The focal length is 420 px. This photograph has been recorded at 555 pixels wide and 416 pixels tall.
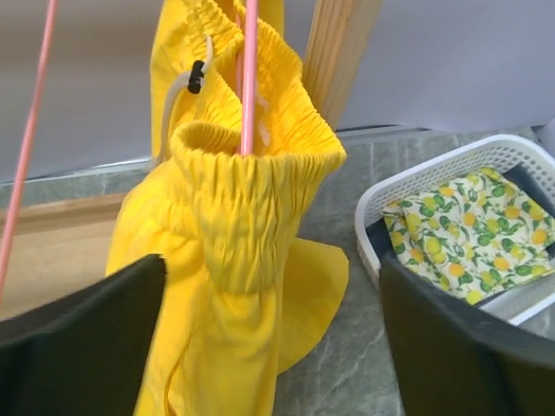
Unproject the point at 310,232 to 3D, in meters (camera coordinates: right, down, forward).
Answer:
(0.049, 0.037, 0.618)

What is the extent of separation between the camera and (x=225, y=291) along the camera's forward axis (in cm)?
17.3

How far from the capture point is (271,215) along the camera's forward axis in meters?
0.161

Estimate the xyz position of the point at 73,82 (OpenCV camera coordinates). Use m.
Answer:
(-0.242, -0.150, 0.499)

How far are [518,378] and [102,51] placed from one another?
1.686 ft

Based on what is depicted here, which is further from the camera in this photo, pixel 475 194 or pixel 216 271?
pixel 475 194

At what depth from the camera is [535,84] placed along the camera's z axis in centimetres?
67.9

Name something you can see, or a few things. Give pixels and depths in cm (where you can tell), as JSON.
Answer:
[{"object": "gathered waistband", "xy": [254, 173], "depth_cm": 15.1}, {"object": "pink hanger", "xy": [250, 56]}, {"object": "shorts", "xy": [217, 310], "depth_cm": 17.4}]

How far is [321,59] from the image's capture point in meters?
0.263

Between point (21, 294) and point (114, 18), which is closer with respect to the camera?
point (114, 18)

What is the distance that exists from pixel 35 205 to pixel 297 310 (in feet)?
1.188

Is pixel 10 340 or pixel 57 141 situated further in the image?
pixel 57 141

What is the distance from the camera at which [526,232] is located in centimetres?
60.3

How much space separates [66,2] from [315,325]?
43.2 centimetres

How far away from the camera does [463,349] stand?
3.07 inches

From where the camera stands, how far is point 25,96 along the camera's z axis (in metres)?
0.501

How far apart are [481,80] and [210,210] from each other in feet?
2.114

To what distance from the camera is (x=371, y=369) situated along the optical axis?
1.742 ft
